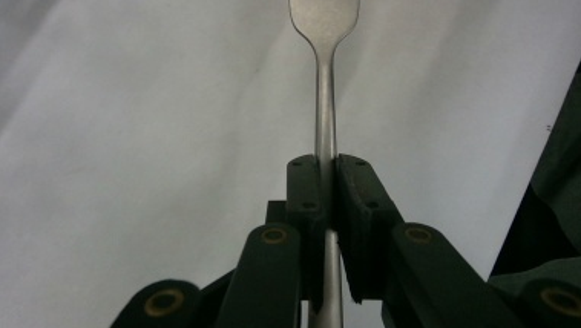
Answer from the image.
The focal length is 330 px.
Operator: Estimate the true distance between the surface at (224, 216) and the fork at (325, 91).
Robot: 75 mm
Operator: How far is the fork at (325, 91) from where the picture was taken?
Robot: 96 mm
Operator: Depth of the surface at (402, 77) from the viewer?
Robot: 158 mm
Operator: Can you tell how far the surface at (149, 267) is from the camera?
Robot: 139 mm
Operator: How far do you reckon the surface at (402, 77) is from the surface at (215, 65)?
Robot: 88 mm
Operator: please estimate depth for the surface at (387, 80)
Robot: 157 mm
Operator: How far is the surface at (6, 313) from where the picture was taken?
Robot: 131 mm
